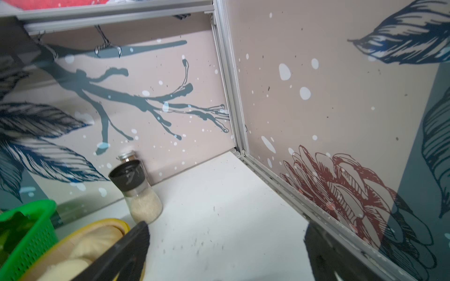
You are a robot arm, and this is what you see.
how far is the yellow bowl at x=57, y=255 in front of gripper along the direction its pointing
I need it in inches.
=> 3.8
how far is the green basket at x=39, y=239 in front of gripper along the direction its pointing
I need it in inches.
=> 4.3
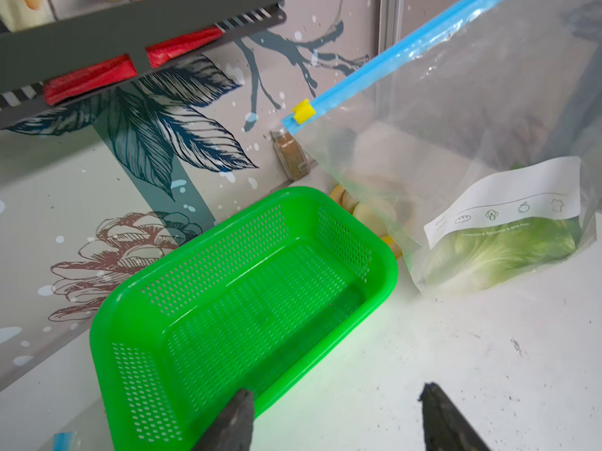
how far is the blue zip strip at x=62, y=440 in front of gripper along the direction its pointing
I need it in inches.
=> 3.9
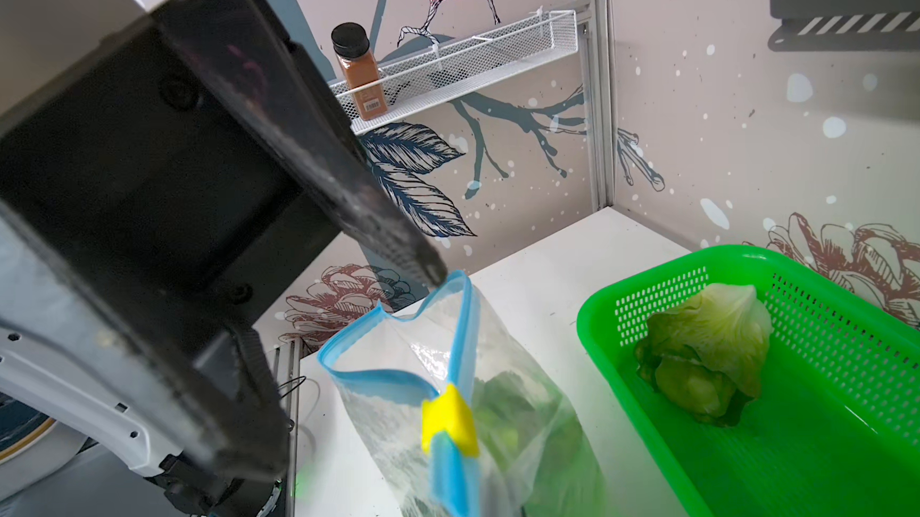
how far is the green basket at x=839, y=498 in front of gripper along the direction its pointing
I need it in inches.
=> 6.1
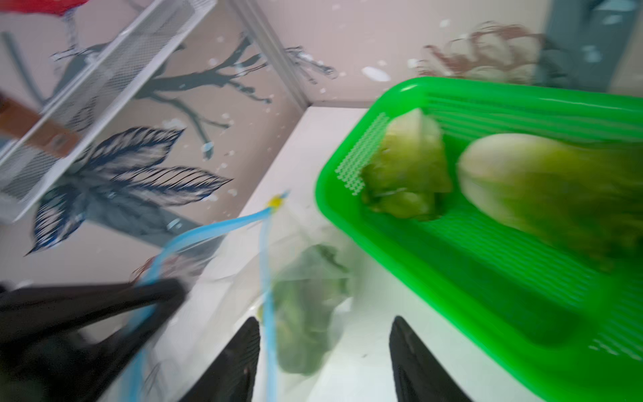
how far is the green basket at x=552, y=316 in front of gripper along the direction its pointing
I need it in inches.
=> 4.1
